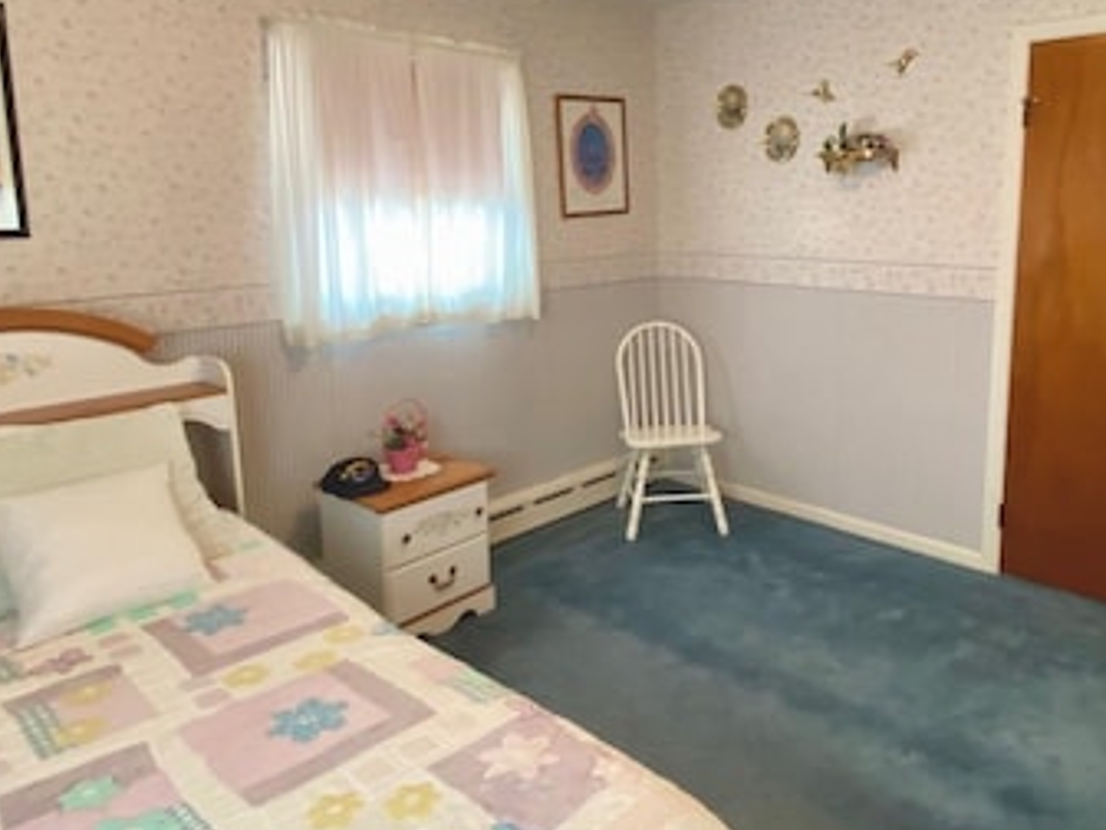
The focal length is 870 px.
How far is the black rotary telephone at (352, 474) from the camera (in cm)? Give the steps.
Edges: (317, 483), (387, 484)
Actual size parallel to the image plane ≈ 23.5 cm
Size in the image = √((387 − 317)² + (484 − 483)²) = 70 px
Depth = focal length × actual size ÷ size in the image = 870 × 23.5 ÷ 70 = 292.1 cm
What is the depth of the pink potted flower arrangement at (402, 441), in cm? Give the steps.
Edges: (404, 403), (406, 478)
Actual size parallel to the image plane ≈ 26.7 cm
Size in the image = √((406 − 404)² + (478 − 403)²) = 75 px
Depth = focal length × actual size ÷ size in the image = 870 × 26.7 ÷ 75 = 309.7 cm
